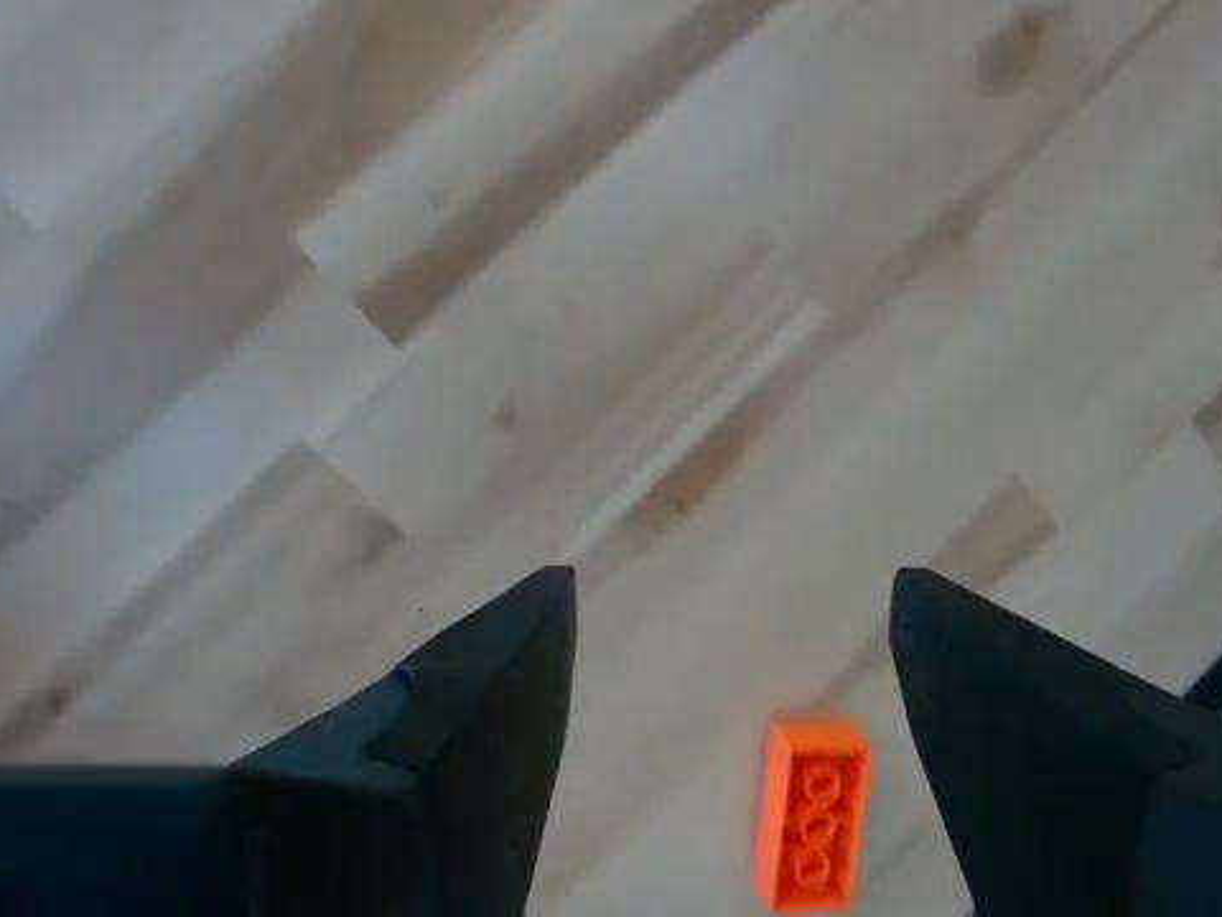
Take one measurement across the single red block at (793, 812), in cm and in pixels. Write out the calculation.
True size: about 3.8 cm
Endpoints: (756, 810), (862, 817)
Apparent size = sqrt((862 - 756)^2 + (817 - 810)^2) = 106 px
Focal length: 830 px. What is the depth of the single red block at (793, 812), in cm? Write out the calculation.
Distance = focal length * true size / apparent size = 830 * 3.8 / 106 = 29.8 cm
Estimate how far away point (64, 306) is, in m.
0.224
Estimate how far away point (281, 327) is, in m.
0.238
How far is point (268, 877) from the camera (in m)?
0.036
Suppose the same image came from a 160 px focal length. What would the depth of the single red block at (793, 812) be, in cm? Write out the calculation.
Distance = focal length * true size / apparent size = 160 * 3.8 / 106 = 5.7 cm
